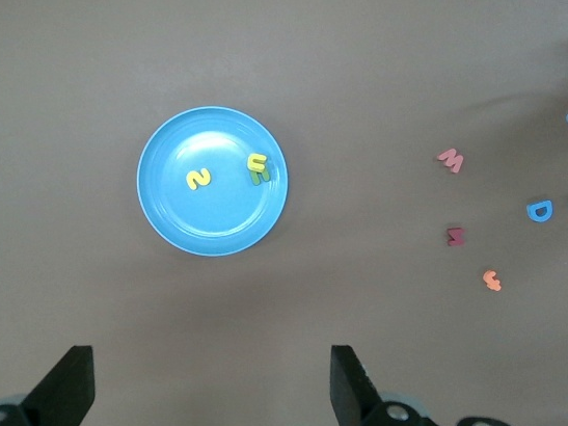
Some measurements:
### What's the lateral misalignment of the blue plate at (172, 230) relative to the jaws? [cm] A rough figure will do. Digits only. Count right as positive.
-8

### How far does the hand have to reach forward to get level with the blue plate at (172, 230)? [cm] A rough figure will do. Digits only.
38

